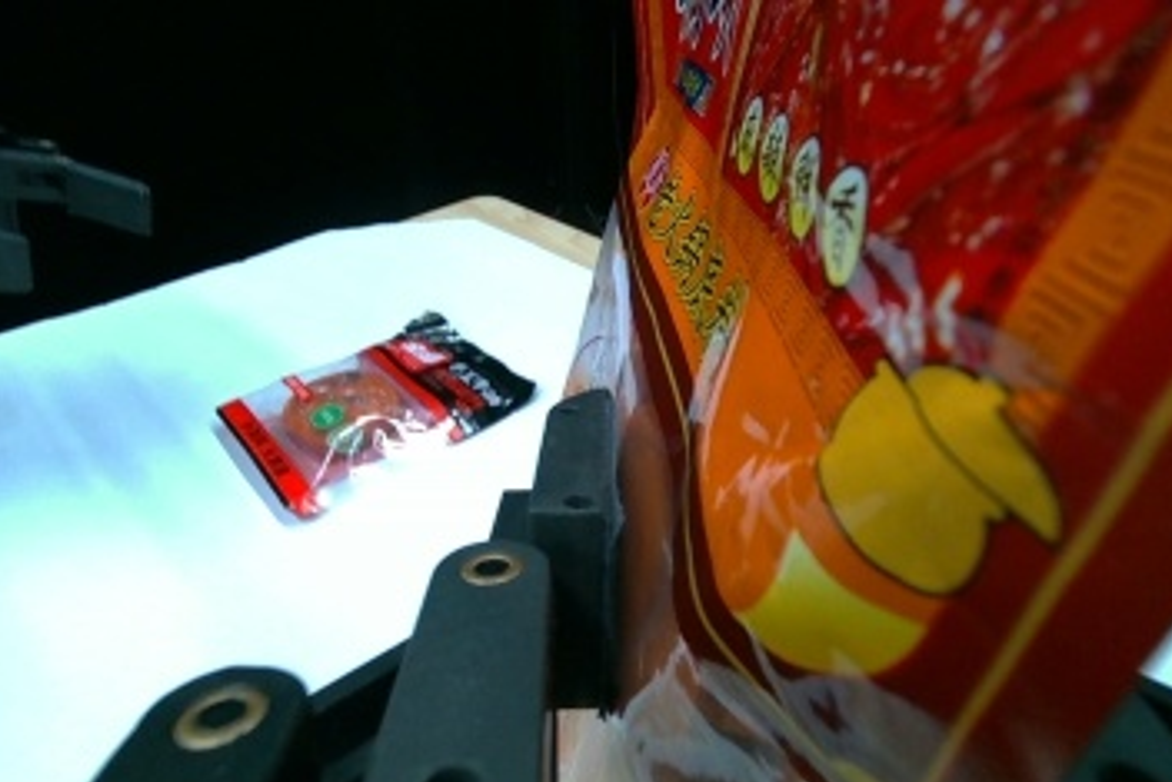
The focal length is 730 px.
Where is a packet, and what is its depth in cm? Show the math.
Position in the image: (417, 391)
Edge pixels: (259, 465), (481, 351)
Size in pixels = sqrt((481 - 259)^2 + (465 - 351)^2) = 250 px
Actual size: about 14.5 cm
Distance from the camera = focal length * actual size / size in pixels = 730 * 14.5 / 250 = 42.3 cm
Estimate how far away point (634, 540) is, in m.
0.094
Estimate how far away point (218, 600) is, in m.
0.312
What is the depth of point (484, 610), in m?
0.071
